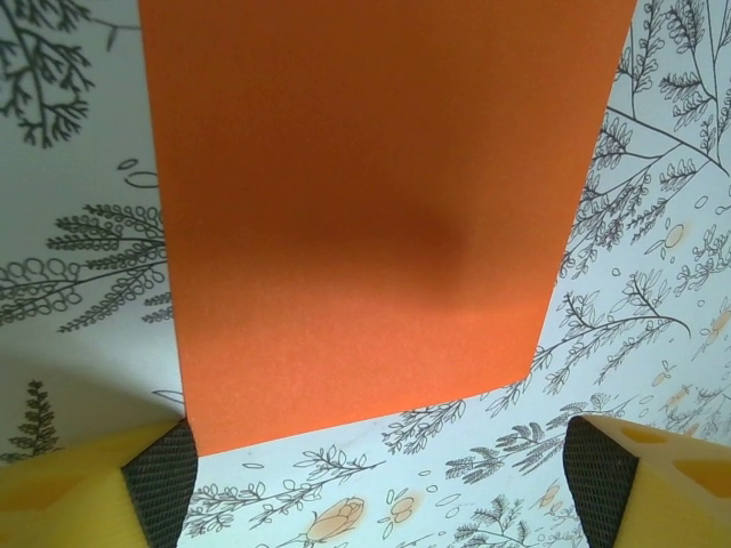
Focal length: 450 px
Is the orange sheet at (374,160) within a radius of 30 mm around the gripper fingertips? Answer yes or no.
No.
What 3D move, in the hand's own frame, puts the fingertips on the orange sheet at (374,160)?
Left: 1 mm / up: 55 mm / forward: 15 mm.
